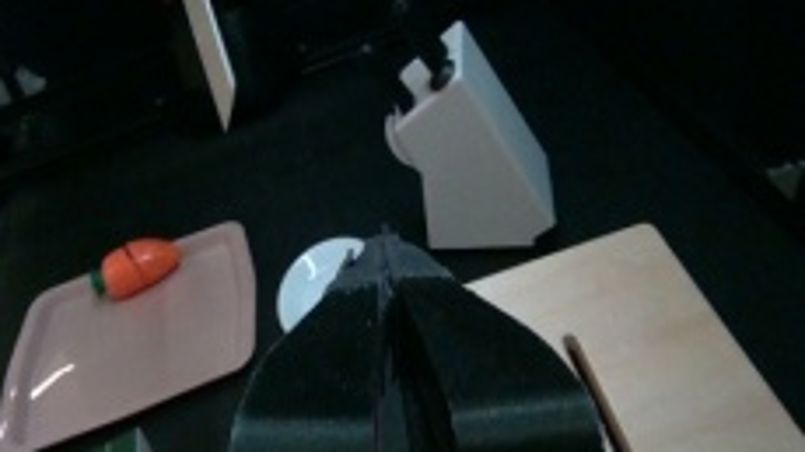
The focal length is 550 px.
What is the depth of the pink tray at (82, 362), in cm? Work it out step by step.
Actual size ≈ 23.0 cm
Edge pixels: (5, 384), (253, 288)
Size in the image = √((253 - 5)² + (384 - 288)²) = 266 px
Distance = focal length · actual size / size in the image = 550 · 23.0 / 266 = 47.6 cm
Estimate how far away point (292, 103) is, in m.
0.736
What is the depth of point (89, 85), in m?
0.923
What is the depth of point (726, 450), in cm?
22.1
